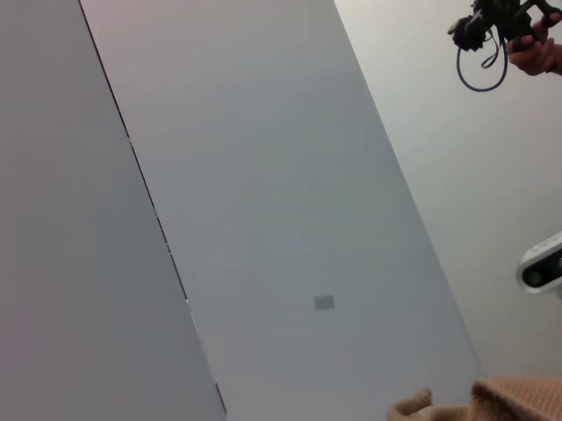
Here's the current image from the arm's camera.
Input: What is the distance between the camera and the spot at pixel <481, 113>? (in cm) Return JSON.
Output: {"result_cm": 127.3}
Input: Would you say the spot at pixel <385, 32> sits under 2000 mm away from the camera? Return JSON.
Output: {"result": true}
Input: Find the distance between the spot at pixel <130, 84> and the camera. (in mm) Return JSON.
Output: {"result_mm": 856}
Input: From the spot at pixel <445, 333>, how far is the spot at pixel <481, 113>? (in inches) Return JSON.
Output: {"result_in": 24.7}
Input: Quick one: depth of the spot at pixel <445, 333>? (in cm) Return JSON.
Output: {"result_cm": 86.7}
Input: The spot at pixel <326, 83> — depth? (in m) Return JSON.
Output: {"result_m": 0.897}
